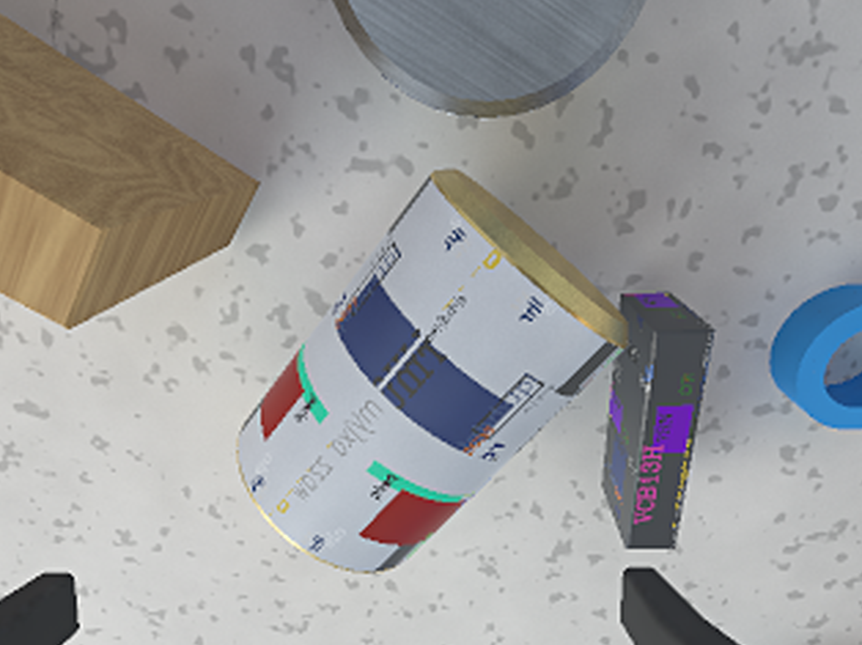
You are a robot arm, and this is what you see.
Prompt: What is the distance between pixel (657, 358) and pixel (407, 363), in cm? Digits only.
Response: 8

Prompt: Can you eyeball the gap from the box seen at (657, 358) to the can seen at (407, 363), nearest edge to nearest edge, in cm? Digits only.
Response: 1

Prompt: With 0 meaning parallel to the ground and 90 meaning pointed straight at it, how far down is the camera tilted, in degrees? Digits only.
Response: 70

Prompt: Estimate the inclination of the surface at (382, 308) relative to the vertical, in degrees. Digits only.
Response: 43

